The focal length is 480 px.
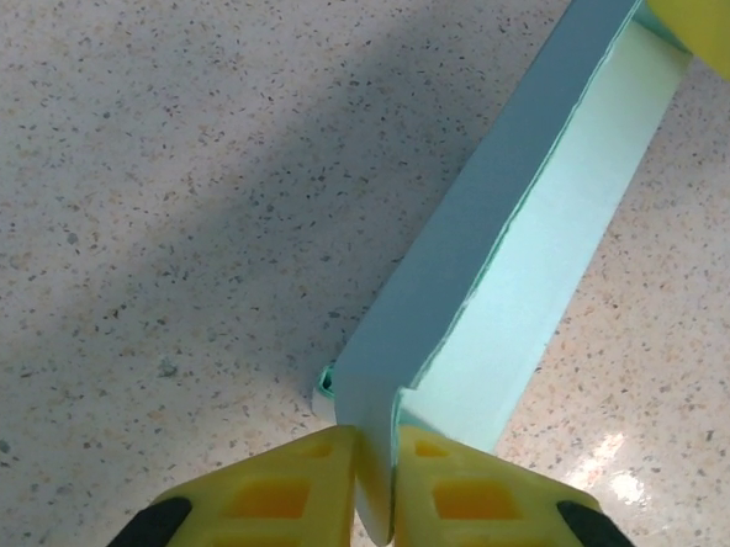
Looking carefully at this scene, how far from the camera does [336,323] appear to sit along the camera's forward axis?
0.21 metres

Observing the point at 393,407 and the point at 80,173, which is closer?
the point at 393,407

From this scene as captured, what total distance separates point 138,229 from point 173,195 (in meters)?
0.02

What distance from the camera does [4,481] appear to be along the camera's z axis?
178 mm

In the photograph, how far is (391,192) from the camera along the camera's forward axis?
0.24 m

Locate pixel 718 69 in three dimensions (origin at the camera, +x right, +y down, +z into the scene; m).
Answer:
(0.099, -0.057, 0.133)

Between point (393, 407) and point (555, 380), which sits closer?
point (393, 407)

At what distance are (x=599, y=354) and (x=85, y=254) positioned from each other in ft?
0.78

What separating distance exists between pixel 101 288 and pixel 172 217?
4.2 cm

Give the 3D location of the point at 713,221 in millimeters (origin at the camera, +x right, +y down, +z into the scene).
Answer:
(190, -29, 258)

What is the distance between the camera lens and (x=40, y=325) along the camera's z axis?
0.640 ft

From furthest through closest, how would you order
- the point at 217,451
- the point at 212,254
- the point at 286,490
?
the point at 212,254, the point at 217,451, the point at 286,490

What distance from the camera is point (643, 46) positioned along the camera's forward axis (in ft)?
0.51

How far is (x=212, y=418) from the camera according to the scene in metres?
0.19

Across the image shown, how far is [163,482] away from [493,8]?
29.9 centimetres

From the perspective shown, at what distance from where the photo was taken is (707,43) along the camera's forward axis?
0.13 m

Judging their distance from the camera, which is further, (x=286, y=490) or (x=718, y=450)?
(x=718, y=450)

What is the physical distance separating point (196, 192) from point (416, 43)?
14.6 cm

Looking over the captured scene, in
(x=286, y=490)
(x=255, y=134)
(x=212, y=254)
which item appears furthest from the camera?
(x=255, y=134)

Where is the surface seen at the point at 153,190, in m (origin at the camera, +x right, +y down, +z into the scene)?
(-0.097, -0.038, 0.218)

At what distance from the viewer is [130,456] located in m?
0.19

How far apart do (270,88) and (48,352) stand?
0.16m

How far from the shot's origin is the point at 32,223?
0.21 m
